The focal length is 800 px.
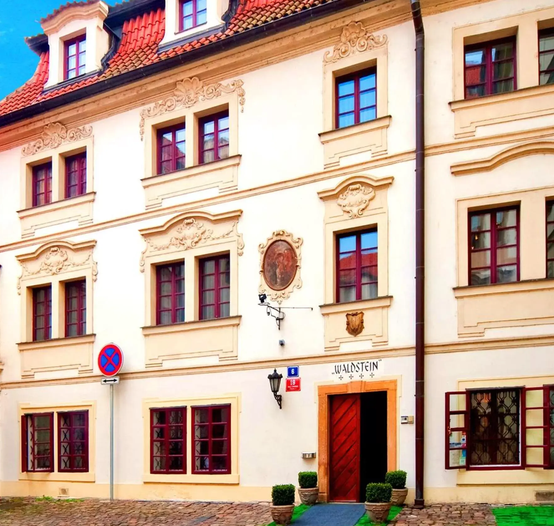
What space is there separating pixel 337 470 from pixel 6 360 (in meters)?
9.70

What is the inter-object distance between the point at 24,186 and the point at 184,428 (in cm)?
792

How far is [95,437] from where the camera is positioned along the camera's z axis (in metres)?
18.7

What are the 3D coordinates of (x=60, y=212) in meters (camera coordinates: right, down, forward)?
(-5.39, -1.26, 19.98)

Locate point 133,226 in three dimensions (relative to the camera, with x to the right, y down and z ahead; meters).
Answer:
(-3.31, -0.85, 18.59)

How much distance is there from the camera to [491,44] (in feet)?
47.8

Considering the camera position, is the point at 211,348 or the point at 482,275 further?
the point at 211,348

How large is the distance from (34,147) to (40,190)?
3.63ft

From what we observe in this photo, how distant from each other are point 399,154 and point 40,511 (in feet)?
34.8

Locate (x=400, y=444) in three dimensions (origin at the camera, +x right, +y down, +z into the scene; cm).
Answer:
(220, 323, 1441)

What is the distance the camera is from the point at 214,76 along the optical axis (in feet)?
57.8

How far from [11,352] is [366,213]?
1046 centimetres

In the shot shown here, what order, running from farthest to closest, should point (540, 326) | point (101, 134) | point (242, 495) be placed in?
point (101, 134) > point (242, 495) > point (540, 326)

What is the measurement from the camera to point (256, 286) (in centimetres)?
1663

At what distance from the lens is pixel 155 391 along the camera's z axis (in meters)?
17.9

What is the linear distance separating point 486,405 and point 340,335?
3.02m

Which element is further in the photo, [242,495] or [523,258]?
[242,495]

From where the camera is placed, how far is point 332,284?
15.6 m

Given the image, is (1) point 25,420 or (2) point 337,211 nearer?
(2) point 337,211

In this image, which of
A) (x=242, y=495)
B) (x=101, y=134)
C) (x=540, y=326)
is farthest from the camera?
(x=101, y=134)

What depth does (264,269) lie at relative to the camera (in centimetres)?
1653

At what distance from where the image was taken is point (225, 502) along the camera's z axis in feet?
53.6

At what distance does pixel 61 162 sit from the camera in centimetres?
2014
